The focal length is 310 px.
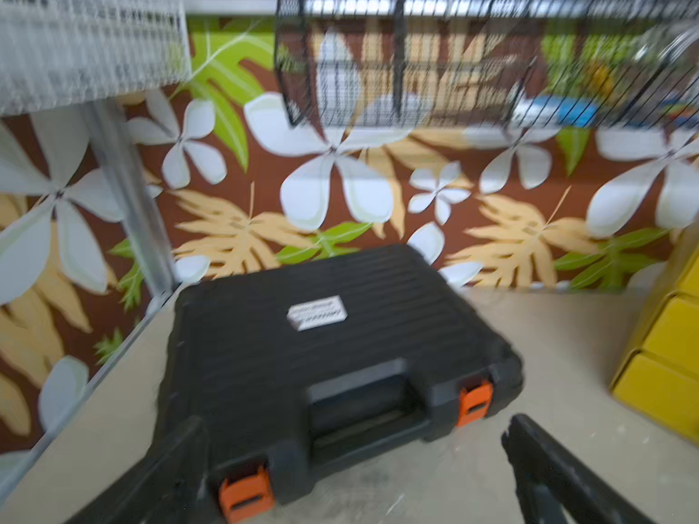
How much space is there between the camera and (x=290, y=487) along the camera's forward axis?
260 millimetres

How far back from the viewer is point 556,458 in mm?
73

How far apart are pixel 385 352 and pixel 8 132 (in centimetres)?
46.2

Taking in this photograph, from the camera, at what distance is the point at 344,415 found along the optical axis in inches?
12.22

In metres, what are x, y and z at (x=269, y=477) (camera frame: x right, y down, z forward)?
(-0.064, 0.162, 0.250)

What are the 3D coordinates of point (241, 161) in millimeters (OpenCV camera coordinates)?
(-167, -147, 482)

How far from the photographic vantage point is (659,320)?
0.294m

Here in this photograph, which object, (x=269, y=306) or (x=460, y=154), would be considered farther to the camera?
(x=460, y=154)

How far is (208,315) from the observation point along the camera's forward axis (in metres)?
0.377

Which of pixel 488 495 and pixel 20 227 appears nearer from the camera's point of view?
pixel 488 495

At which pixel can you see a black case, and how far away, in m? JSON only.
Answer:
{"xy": [329, 332], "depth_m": 0.353}

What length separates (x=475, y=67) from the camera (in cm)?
38.8

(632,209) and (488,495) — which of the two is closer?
(488,495)

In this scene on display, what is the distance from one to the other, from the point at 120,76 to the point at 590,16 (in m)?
0.498

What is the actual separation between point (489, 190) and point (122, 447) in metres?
0.565

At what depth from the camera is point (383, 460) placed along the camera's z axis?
12.41 inches

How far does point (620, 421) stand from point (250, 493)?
0.398m

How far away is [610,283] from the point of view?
556 mm
